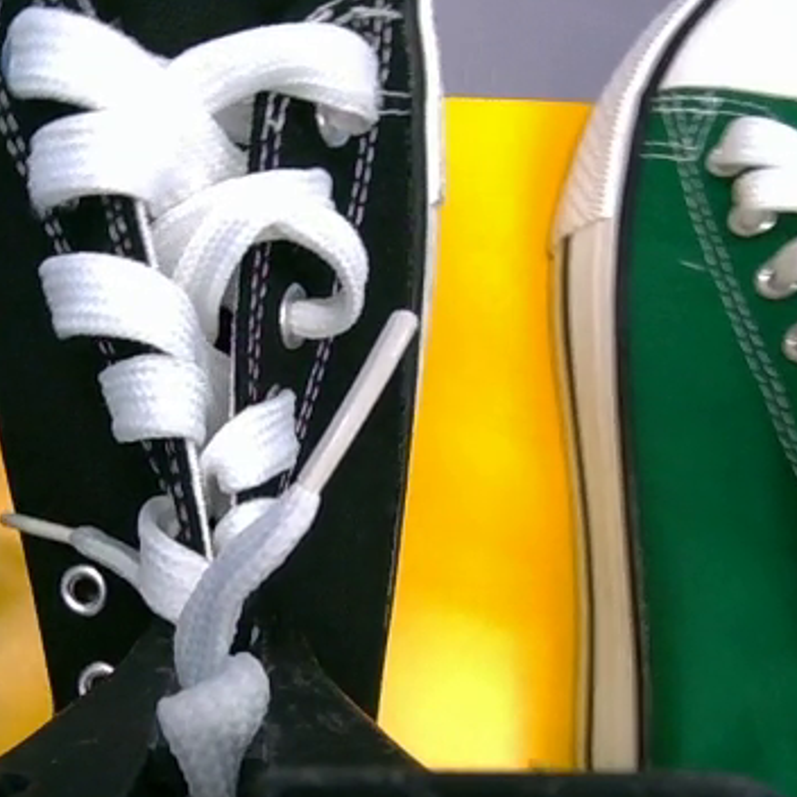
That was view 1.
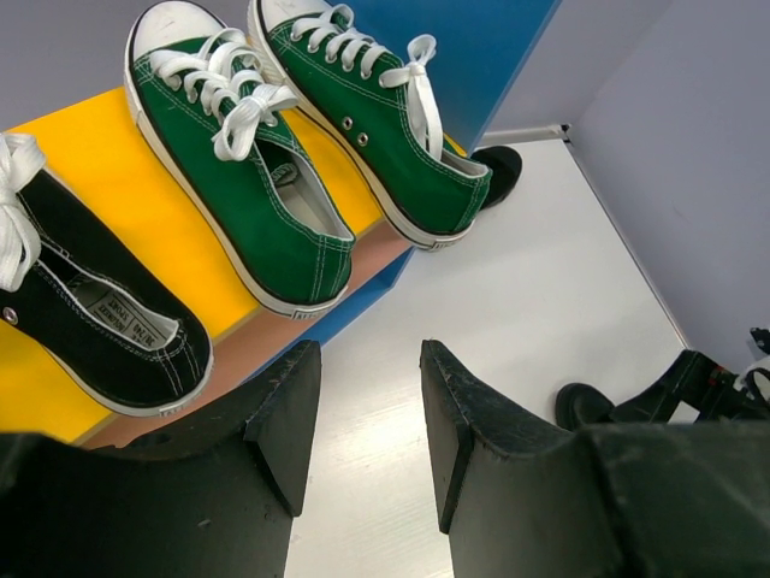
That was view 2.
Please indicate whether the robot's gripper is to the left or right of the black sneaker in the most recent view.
Right
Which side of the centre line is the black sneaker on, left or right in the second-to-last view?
Left
